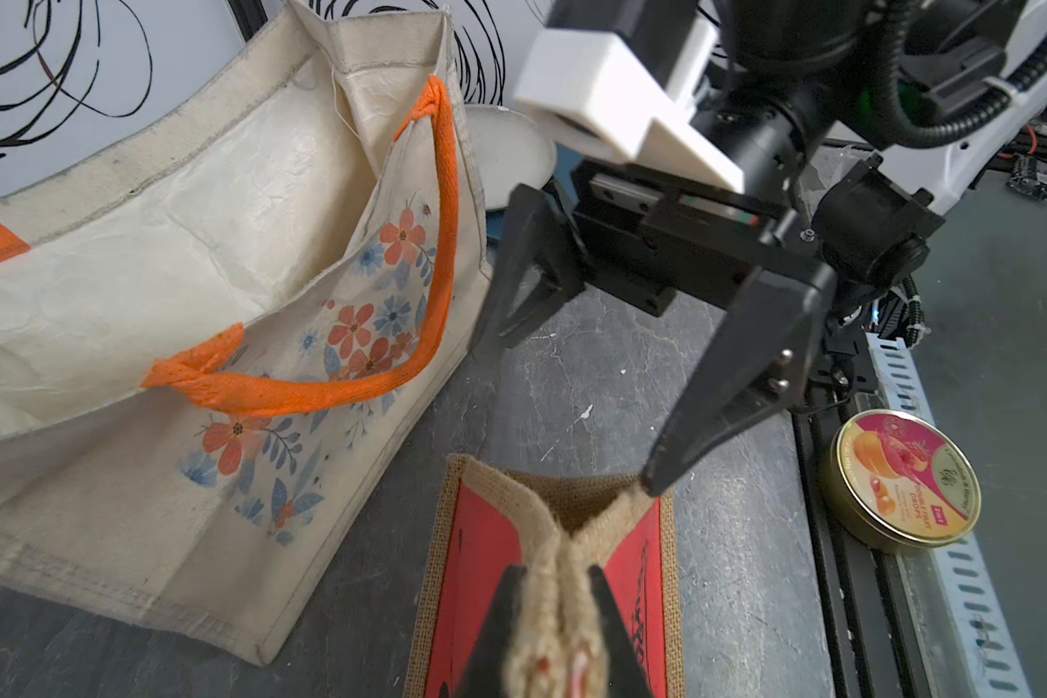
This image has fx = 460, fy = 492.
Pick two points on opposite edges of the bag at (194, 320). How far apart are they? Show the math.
Physical size ≈ 31.6 cm
Edge pixels: (194, 96), (194, 636)
Size in the image = 636 - 96 = 540 px
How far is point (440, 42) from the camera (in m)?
0.310
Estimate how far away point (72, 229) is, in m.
0.256
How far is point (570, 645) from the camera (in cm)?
6.8
